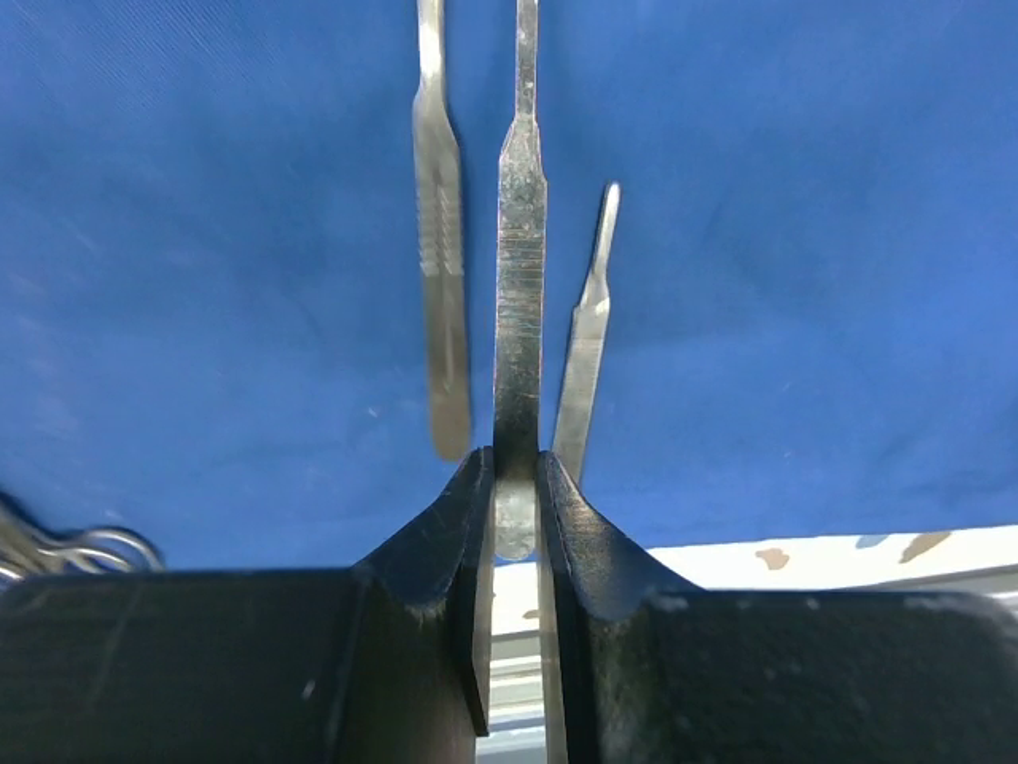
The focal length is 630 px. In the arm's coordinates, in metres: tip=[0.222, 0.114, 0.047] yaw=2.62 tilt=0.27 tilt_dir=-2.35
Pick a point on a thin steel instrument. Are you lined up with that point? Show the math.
Thin steel instrument: at (592, 311)
Where the gripper would land: (515, 467)
Error right in the picture ~ 0.022 m
Error up in the picture ~ 0.023 m
Picture right, in the arm's axes = (cos(yaw), sin(yaw)) = (cos(2.62), sin(2.62)) = (-0.867, 0.498)
Picture up, in the arm's axes = (-sin(yaw), cos(yaw)) = (-0.498, -0.867)
Move = error right * picture right + error up * picture up = 0.022 * (-0.867, 0.498) + 0.023 * (-0.498, -0.867) = (-0.031, -0.009) m
New position = tip + move = (0.222, 0.114) + (-0.031, -0.009) = (0.191, 0.105) m
Distance to move = sqrt((-0.031)**2 + (-0.009)**2) = 0.032 m
Lined up (within 0.02 m)? 0.032 >= 0.02, so no
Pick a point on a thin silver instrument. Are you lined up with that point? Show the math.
Thin silver instrument: at (436, 152)
Where the gripper would land: (515, 467)
Error right in the picture ~ -0.015 m
Error up in the picture ~ 0.066 m
Picture right, in the arm's axes = (cos(yaw), sin(yaw)) = (cos(2.62), sin(2.62)) = (-0.867, 0.498)
Picture up, in the arm's axes = (-sin(yaw), cos(yaw)) = (-0.498, -0.867)
Move = error right * picture right + error up * picture up = -0.015 * (-0.867, 0.498) + 0.066 * (-0.498, -0.867) = (-0.020, -0.065) m
New position = tip + move = (0.222, 0.114) + (-0.020, -0.065) = (0.202, 0.049) m
Distance to move = sqrt((-0.020)**2 + (-0.065)**2) = 0.068 m
Lined up (within 0.02 m)? 0.068 >= 0.02, so no
